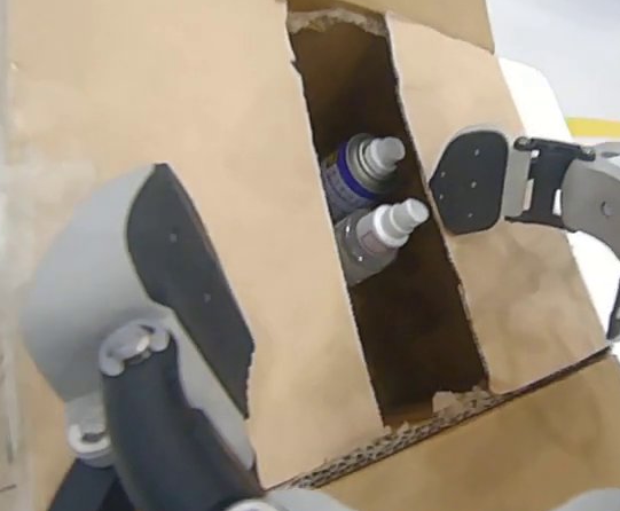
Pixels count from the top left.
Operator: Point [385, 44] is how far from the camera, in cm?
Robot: 33.5 cm
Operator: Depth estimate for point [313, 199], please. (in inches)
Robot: 9.9 in
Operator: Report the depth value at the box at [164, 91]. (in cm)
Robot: 22.7 cm
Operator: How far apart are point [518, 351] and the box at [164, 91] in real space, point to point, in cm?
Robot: 21.1 cm
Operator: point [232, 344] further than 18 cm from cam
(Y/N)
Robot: N
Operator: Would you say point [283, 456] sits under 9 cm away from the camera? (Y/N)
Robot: N
